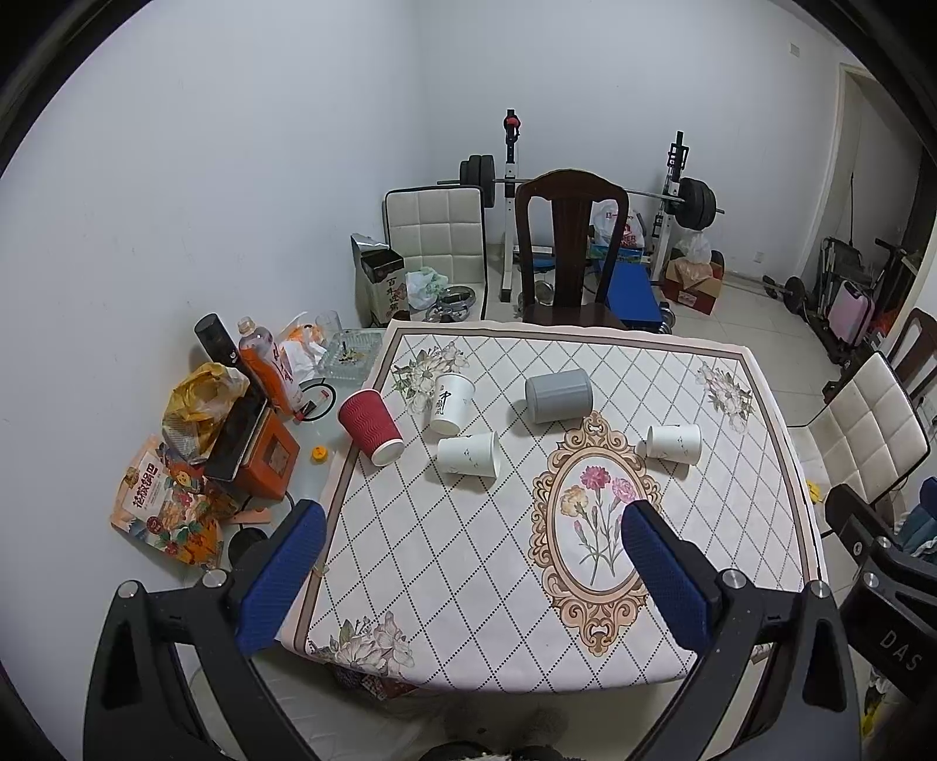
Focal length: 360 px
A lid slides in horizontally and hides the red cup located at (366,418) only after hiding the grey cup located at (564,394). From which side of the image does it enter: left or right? right
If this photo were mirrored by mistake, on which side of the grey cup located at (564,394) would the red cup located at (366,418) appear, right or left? right
